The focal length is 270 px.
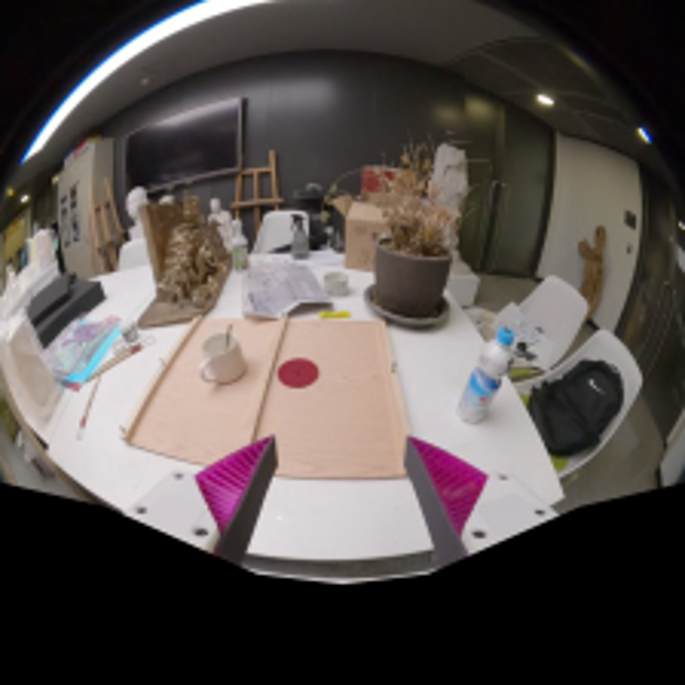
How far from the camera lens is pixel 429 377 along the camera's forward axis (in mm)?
582

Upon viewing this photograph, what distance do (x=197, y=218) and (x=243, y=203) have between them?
1.724 m

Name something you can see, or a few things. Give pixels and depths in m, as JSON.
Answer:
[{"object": "small beige cup", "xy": [221, 356], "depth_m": 0.496}, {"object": "white round table", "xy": [337, 521], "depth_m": 0.324}]

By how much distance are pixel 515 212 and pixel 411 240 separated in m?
3.308

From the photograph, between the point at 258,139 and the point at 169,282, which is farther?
the point at 258,139

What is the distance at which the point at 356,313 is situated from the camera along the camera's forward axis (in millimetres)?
797

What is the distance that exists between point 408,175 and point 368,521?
33.11 inches

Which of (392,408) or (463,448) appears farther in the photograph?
(392,408)

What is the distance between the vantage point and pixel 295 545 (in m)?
0.287

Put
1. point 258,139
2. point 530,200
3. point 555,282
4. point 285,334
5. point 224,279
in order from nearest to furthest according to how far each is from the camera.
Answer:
point 285,334
point 224,279
point 555,282
point 258,139
point 530,200

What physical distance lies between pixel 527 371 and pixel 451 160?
185.4 centimetres

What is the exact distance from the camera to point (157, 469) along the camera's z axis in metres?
0.346

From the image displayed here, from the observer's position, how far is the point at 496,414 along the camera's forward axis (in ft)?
1.604

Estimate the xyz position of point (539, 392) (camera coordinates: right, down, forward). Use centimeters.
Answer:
(79.5, 21.1, 85.3)

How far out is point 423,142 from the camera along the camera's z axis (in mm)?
2115

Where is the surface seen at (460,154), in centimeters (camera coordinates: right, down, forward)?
(101.3, -162.8, 172.7)

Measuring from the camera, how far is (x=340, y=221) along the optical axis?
7.524 feet

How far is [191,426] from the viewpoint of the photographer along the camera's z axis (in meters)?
0.436
